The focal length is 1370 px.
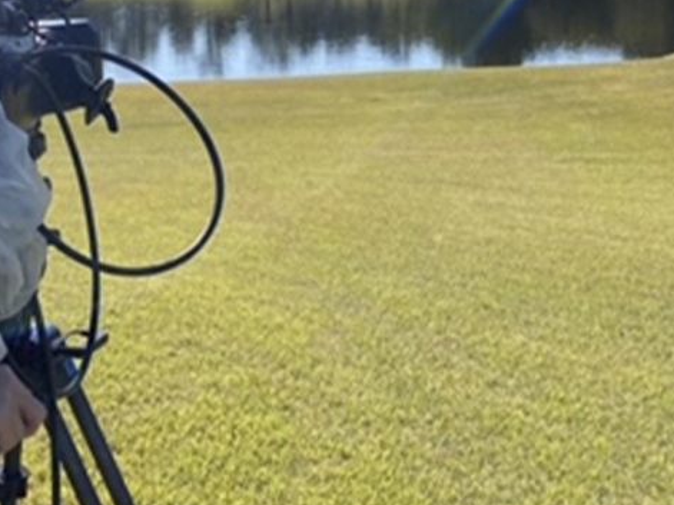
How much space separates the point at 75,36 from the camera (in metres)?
2.15

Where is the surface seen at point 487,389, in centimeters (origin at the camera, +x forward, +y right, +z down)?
(530, 55, 51)

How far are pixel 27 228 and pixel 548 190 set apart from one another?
34.0 ft

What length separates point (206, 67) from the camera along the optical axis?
34641 millimetres

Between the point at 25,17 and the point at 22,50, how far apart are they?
5.6 inches

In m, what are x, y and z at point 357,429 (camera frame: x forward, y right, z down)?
(4.68, 0.06, 0.59)

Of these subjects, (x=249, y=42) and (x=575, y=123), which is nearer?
(x=575, y=123)

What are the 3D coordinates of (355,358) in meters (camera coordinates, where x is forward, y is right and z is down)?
(5.59, 0.07, 0.42)

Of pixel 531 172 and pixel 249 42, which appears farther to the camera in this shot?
pixel 249 42

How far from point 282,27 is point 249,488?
1605 inches

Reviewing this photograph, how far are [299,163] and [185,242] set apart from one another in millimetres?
5468

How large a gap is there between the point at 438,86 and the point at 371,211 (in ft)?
37.9

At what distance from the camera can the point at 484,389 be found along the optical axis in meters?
5.30

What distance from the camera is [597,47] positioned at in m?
34.5

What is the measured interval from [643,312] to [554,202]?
14.4ft

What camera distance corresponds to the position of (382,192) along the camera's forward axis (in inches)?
452

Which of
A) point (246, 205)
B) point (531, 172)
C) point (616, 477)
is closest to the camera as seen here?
point (616, 477)

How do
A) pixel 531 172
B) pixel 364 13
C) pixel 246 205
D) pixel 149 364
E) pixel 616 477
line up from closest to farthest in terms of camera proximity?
pixel 616 477 → pixel 149 364 → pixel 246 205 → pixel 531 172 → pixel 364 13

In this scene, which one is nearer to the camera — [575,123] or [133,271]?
[133,271]

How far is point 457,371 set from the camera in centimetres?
553

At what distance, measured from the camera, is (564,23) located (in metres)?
40.6

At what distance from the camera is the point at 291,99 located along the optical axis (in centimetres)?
2065

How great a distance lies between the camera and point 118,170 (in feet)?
42.5
